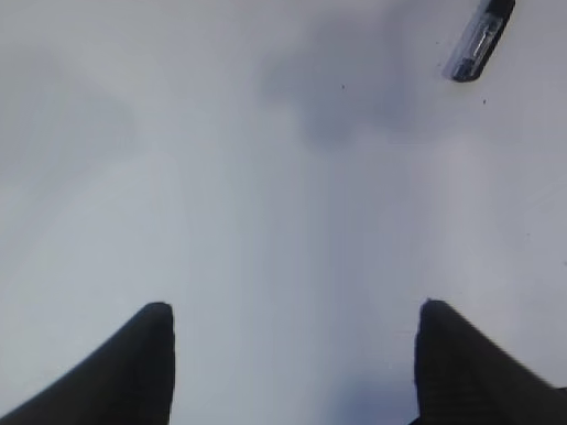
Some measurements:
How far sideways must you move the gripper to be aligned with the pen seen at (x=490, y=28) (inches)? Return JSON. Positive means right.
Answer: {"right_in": 4.0}
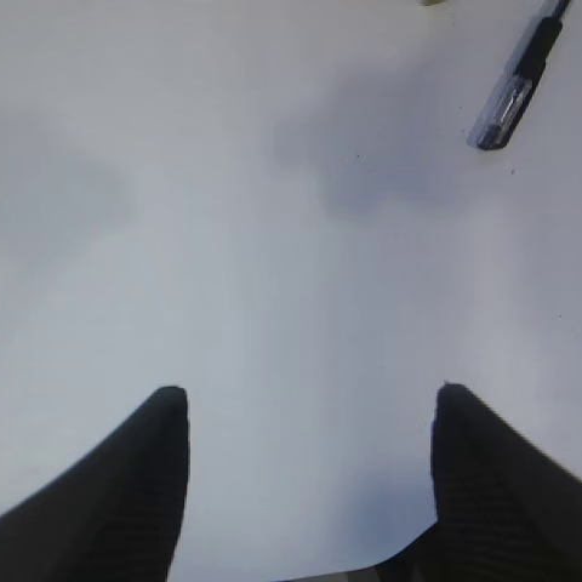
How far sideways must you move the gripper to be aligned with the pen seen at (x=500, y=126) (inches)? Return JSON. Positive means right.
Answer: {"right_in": 3.6}
